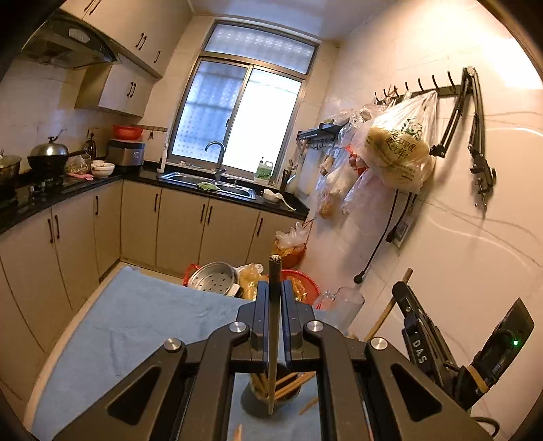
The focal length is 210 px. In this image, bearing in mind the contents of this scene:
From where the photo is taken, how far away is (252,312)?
0.296 ft

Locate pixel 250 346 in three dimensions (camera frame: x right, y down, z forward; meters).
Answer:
(-0.008, 0.044, 0.071)

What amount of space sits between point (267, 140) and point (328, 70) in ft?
3.324

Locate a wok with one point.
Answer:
(51, 159)

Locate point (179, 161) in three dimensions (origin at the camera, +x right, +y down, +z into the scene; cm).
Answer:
(-89.8, -69.2, 180.4)

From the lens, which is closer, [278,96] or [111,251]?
[111,251]

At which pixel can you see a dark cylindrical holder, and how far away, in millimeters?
(288, 397), 242 millimeters

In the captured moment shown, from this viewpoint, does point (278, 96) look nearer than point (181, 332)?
No

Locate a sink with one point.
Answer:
(210, 181)

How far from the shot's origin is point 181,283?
1.507m

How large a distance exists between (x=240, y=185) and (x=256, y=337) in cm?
182.3

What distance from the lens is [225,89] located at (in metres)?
1.653

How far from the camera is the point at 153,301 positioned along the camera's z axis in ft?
1.446

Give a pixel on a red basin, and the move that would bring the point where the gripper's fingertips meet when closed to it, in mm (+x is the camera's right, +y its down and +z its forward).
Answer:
(305,288), offset (167, 234, 838)

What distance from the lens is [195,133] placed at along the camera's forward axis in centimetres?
178.0

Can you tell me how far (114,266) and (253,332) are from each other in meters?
1.829

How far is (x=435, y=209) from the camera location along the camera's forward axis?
0.457 metres

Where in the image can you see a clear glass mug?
[343, 305]

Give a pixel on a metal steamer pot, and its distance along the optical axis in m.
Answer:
[212,280], 0.909 m

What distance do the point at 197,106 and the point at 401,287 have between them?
2.166m

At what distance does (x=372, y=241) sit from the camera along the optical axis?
72.5cm

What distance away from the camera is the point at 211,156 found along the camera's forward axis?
1.867 metres
